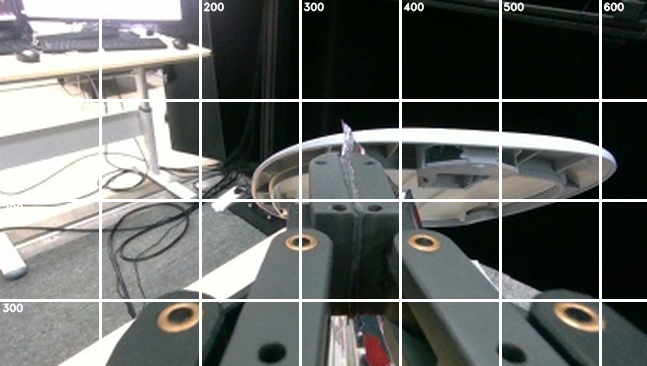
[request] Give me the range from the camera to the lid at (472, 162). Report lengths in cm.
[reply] 15.2 cm
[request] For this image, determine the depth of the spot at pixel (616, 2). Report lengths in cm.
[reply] 85.9 cm
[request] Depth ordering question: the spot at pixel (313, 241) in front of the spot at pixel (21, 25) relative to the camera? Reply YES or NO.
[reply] YES
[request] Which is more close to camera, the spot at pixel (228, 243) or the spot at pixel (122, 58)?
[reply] The spot at pixel (122, 58)
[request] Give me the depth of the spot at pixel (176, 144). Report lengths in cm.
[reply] 219.3 cm
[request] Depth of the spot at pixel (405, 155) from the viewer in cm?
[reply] 17.4 cm
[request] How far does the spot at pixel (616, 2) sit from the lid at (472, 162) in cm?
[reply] 100.7 cm
